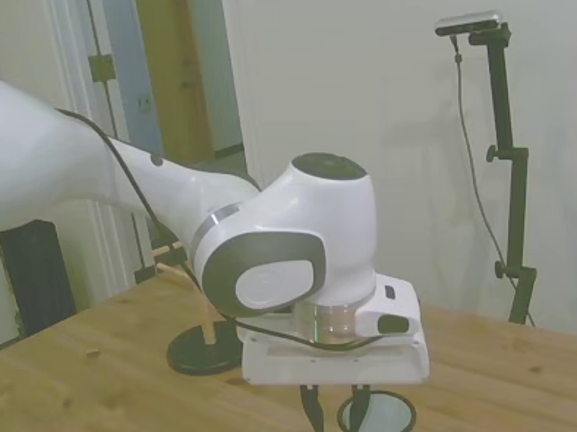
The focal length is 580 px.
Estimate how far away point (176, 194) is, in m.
0.570
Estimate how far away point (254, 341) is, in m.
0.600
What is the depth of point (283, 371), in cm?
61.4
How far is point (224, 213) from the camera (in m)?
0.519
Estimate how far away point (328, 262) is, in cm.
52.2
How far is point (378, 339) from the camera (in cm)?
57.7
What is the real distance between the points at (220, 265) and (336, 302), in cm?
12.6
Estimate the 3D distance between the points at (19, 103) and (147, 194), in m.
0.174
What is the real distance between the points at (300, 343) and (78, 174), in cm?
28.4
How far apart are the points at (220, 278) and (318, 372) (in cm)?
19.6
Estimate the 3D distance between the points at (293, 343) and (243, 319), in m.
0.058
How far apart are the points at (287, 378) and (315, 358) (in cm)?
4.1
